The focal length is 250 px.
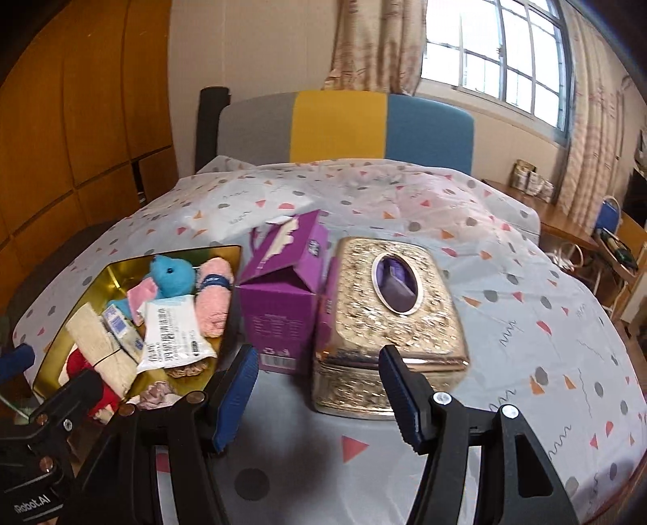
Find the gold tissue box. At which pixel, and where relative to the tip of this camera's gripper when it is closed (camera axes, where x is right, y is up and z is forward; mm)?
[388, 307], offset (54, 17, 56)

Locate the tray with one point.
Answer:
(101,279)

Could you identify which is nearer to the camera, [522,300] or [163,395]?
[163,395]

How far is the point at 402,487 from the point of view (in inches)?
5.93

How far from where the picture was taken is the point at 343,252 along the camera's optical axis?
0.249 meters

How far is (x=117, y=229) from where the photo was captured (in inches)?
22.76

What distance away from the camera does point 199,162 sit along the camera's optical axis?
3.561ft

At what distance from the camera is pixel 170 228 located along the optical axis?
20.02 inches

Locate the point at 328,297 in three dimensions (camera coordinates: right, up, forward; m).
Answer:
(0.009, -0.012, 0.202)

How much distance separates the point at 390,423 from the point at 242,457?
5.55 inches

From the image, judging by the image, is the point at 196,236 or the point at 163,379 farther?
the point at 196,236

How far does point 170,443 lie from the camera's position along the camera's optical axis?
51mm

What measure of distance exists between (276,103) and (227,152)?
31.7cm

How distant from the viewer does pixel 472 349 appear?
270mm

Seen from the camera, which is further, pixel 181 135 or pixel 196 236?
pixel 181 135

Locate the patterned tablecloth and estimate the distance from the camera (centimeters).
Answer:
[526, 323], 29.7 centimeters

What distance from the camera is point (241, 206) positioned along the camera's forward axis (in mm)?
557

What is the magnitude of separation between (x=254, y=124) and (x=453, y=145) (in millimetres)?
845

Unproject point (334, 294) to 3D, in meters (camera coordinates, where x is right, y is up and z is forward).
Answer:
(0.013, -0.010, 0.201)

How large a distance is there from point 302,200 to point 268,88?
0.902 metres
